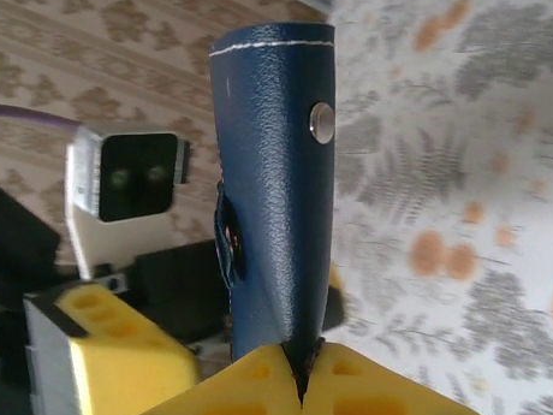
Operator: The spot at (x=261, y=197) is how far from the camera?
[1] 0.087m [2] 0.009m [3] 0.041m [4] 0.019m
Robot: 1
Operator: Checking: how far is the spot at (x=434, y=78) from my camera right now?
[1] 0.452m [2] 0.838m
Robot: 1
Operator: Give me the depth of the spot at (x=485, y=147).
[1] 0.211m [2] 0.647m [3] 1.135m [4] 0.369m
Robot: 4
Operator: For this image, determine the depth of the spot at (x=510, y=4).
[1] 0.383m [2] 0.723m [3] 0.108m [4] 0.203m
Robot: 1
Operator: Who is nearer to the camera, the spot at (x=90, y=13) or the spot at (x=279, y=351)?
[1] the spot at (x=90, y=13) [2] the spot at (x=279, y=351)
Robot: 2
